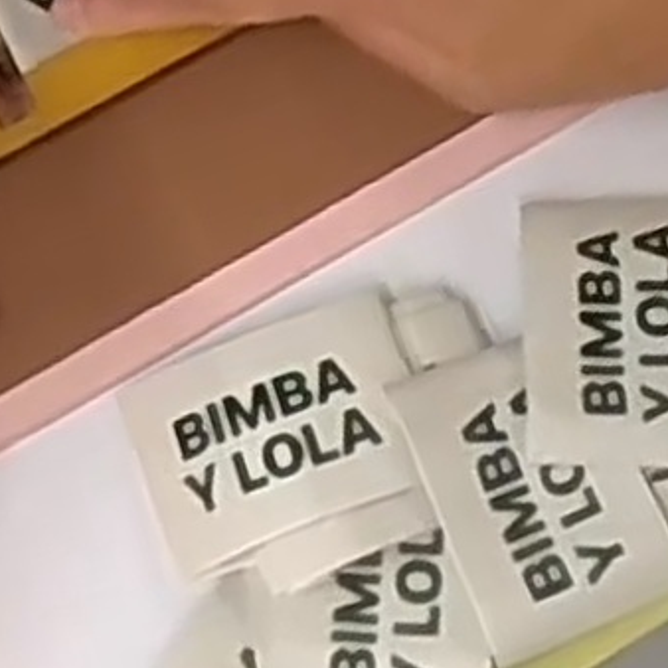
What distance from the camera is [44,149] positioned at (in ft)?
1.042

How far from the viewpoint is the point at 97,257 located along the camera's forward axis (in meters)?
0.317

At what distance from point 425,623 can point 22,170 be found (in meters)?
0.125

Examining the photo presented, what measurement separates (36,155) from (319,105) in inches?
2.40

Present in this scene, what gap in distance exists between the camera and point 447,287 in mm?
312

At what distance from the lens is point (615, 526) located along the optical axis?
0.293 meters

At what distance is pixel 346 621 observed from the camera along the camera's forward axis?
29.1cm

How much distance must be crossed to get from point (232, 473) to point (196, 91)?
8.2 centimetres

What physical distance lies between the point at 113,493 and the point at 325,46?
102mm

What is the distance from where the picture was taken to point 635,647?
0.295 metres

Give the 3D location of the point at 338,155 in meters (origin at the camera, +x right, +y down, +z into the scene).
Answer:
(0.001, -0.038, 0.318)

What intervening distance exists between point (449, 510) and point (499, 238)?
0.191 ft

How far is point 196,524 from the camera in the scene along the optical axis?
0.299m

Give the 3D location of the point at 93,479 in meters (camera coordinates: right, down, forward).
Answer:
(-0.048, 0.029, 0.307)

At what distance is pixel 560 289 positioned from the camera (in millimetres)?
302

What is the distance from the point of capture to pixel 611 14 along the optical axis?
0.274 meters

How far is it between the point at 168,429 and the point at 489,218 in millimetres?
78

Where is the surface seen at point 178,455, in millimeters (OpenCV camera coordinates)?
(-31, 24, 303)
